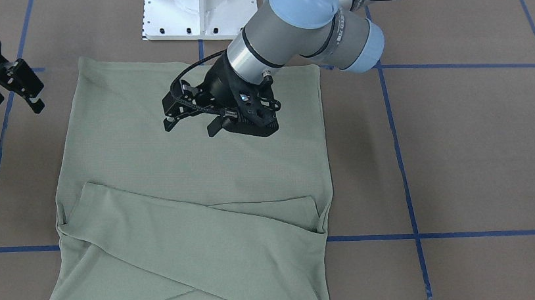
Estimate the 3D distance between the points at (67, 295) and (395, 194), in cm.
63.4
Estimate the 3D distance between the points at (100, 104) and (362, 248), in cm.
60.0
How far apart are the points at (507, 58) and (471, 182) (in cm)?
36.1
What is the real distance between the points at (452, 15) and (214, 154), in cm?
70.0
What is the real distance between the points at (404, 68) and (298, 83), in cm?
24.7
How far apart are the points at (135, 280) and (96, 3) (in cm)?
66.9
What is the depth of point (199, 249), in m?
0.821
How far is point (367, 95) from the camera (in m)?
0.991
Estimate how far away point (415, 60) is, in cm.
103.5
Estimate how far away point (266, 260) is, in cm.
81.7
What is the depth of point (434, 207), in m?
0.885
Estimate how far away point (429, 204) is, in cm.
88.5
